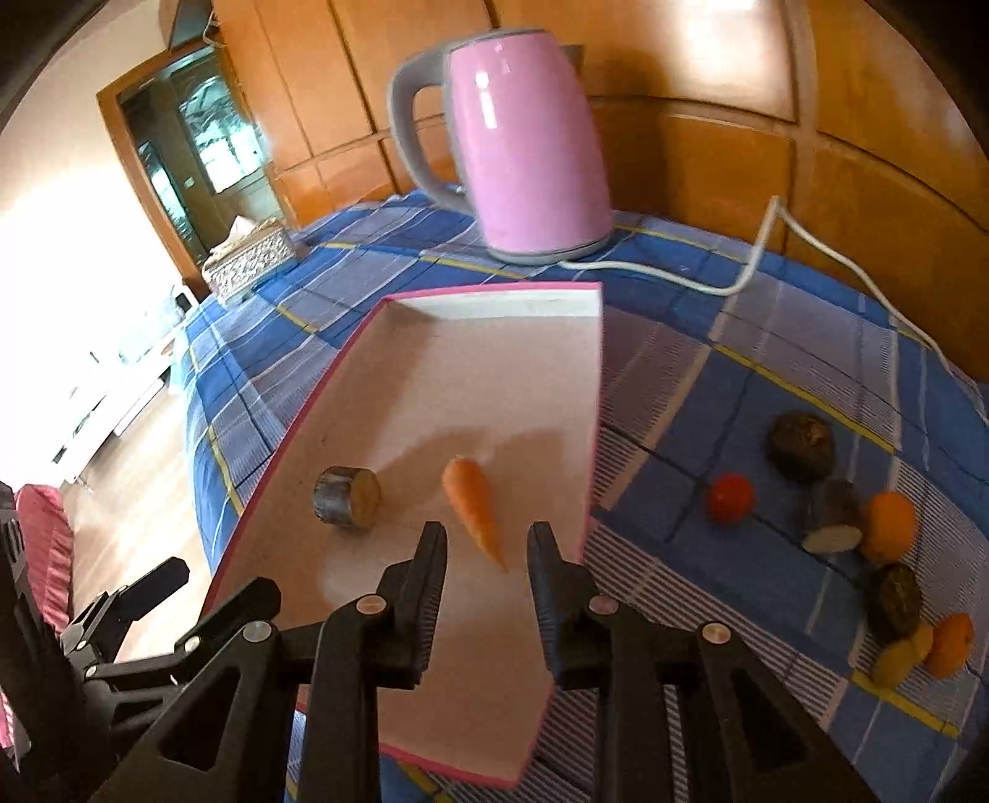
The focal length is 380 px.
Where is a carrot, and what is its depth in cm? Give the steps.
Location: (465, 483)
Endpoints: (452, 459), (506, 566)
Apparent span = √((506 − 452)² + (566 − 459)²) = 120 px
Physical span ≈ 6.0 cm
Distance = focal length × physical span ÷ apparent span = 380 × 6.0 ÷ 120 = 19.0 cm
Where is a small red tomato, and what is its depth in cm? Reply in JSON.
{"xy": [733, 495], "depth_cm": 15.0}
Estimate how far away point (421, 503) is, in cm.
20.5
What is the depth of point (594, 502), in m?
0.185
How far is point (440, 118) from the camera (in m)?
0.497
